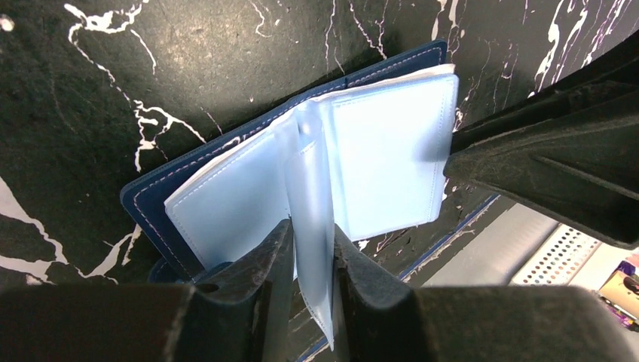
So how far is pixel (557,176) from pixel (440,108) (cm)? About 6 centimeters apart.
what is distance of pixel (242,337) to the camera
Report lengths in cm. Roughly 5 centimeters from the viewpoint.
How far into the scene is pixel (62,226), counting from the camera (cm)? Maybe 11 centimeters.
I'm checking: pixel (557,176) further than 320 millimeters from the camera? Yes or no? No
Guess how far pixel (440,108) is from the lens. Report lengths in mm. Roughly 140 millimeters from the viewpoint.
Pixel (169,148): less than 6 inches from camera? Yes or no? Yes
